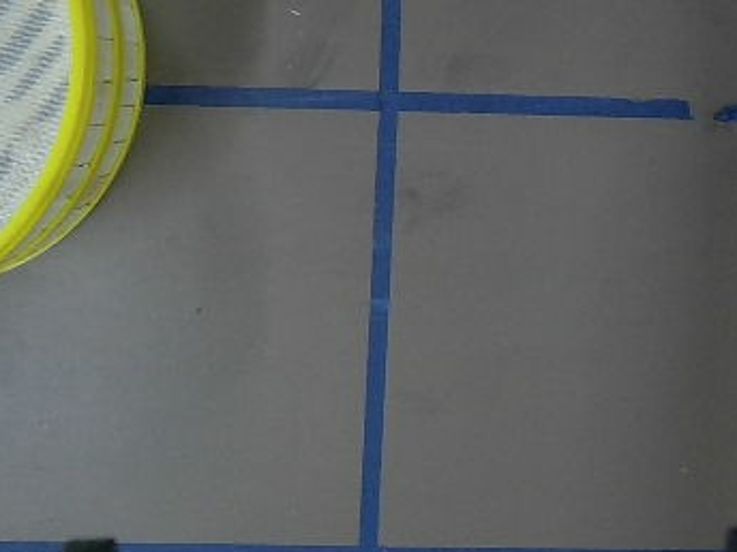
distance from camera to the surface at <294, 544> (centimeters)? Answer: ~53 cm
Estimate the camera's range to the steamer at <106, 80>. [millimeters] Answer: ~394 mm
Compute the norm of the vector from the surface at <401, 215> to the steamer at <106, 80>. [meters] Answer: ~0.17 m
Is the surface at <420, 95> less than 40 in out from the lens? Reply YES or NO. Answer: YES
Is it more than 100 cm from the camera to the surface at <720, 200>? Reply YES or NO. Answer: NO
